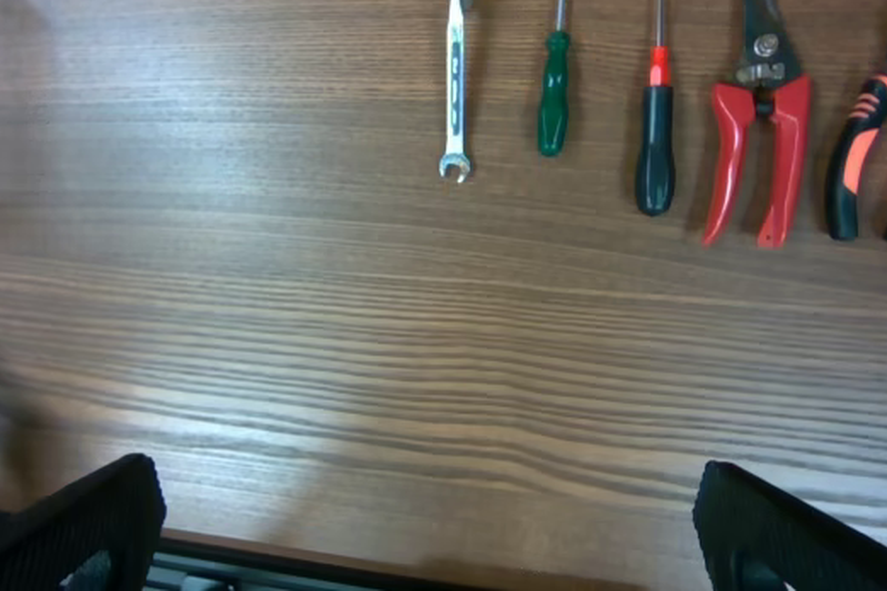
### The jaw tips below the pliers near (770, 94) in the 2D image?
Yes

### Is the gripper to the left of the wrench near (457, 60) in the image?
Yes

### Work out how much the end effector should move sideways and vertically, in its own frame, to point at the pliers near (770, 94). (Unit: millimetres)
Right: 198 millimetres, up: 38 millimetres

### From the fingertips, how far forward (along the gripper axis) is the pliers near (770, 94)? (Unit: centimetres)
26.5 centimetres

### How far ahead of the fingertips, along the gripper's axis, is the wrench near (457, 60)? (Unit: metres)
0.296 metres

